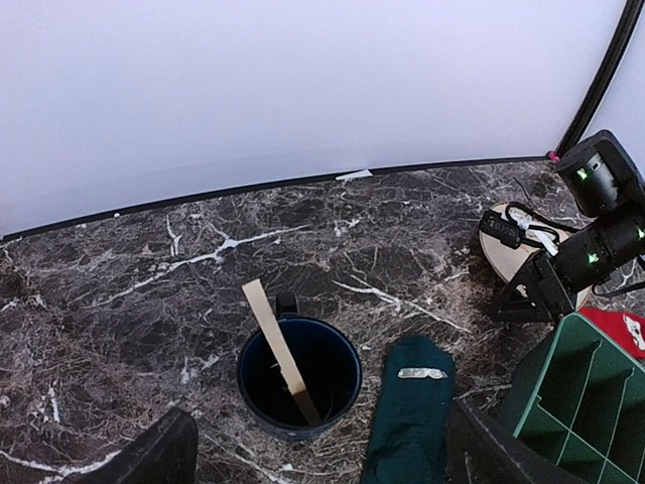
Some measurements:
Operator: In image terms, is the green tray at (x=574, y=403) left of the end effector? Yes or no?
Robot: no
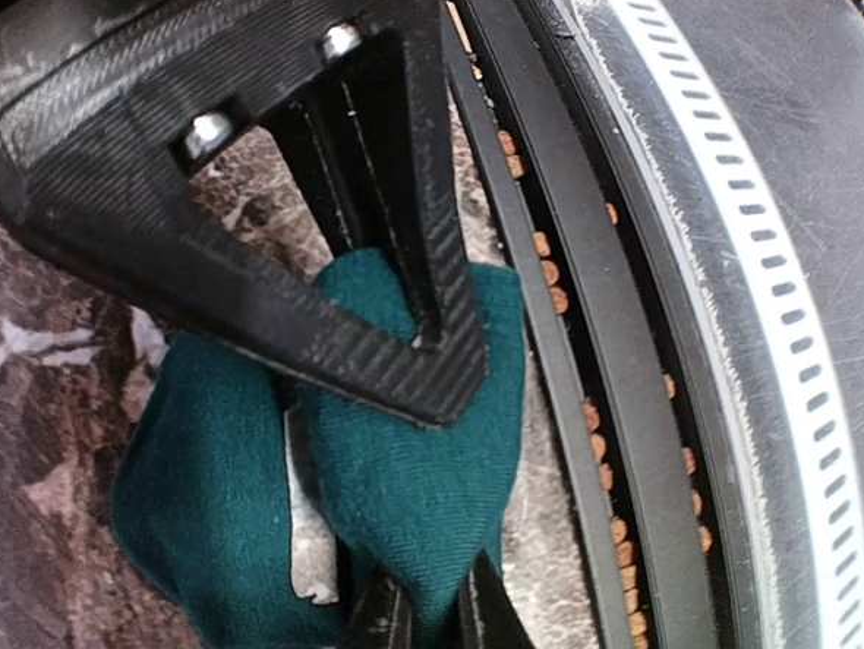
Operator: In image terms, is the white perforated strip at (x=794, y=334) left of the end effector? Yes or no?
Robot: no
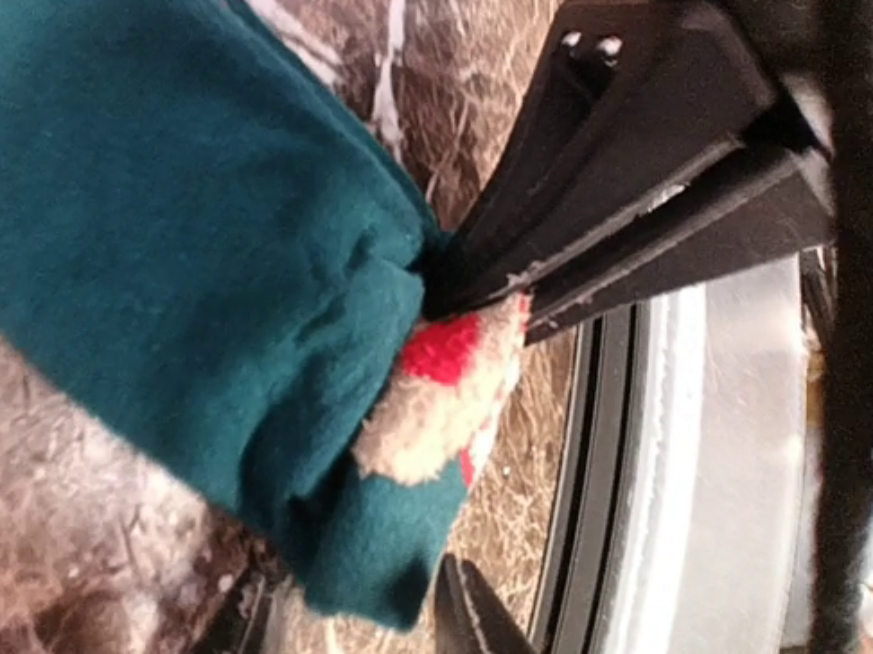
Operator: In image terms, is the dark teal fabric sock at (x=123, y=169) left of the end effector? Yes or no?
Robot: yes
